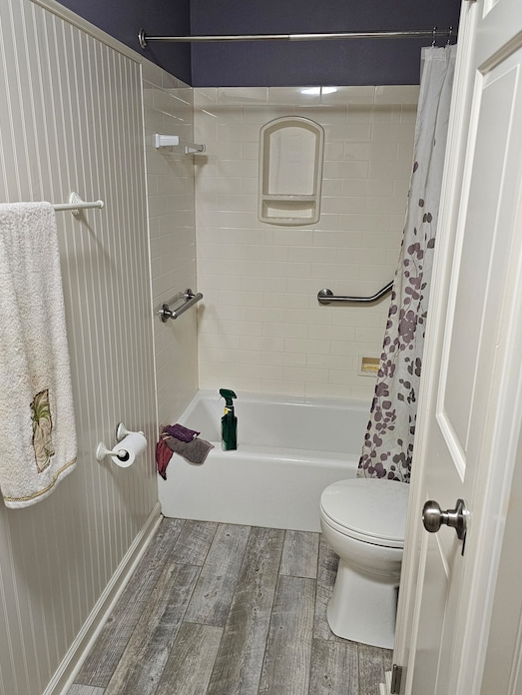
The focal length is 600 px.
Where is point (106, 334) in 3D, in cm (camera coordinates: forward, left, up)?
(202, 53, 5)

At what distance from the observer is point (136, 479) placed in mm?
2411

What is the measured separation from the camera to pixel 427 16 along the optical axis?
2.80 metres

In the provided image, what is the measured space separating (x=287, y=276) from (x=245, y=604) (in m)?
1.69

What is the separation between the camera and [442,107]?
2.14 meters

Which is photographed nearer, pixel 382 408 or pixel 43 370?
pixel 43 370

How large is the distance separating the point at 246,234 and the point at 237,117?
1.89 feet

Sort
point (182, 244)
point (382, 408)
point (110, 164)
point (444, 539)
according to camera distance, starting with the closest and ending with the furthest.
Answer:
point (444, 539)
point (110, 164)
point (382, 408)
point (182, 244)

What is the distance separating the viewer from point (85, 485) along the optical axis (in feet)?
6.22

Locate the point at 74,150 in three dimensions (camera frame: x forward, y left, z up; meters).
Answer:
(1.75, 0.55, 0.58)

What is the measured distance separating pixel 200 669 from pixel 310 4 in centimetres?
284

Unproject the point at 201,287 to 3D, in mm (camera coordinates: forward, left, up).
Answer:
(3301, 332, 333)

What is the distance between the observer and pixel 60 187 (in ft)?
5.50

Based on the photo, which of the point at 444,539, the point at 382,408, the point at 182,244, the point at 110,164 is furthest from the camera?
the point at 182,244

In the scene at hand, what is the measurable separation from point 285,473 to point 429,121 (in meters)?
1.53

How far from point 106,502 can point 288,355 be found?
151 cm

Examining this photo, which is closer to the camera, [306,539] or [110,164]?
[110,164]

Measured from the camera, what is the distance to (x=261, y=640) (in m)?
2.03

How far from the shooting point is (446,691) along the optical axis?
1.09m

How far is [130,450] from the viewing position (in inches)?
80.5

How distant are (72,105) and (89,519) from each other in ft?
4.21

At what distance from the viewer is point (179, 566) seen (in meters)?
2.41

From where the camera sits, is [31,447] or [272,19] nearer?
[31,447]
